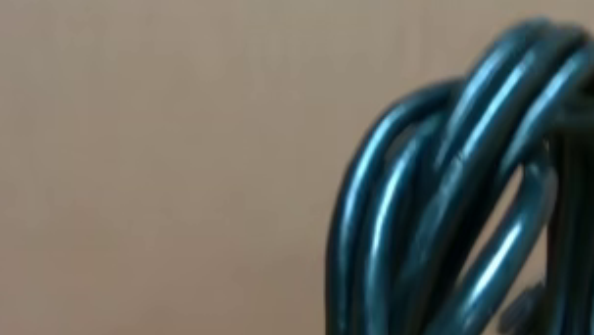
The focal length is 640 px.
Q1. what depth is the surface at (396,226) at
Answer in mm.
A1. 96 millimetres

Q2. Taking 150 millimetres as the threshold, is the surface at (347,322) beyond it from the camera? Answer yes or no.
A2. no

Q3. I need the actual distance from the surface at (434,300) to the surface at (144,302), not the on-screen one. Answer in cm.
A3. 52.9 centimetres

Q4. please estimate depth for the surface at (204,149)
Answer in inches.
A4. 20.6 inches

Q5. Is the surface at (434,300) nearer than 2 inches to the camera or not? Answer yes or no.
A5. no

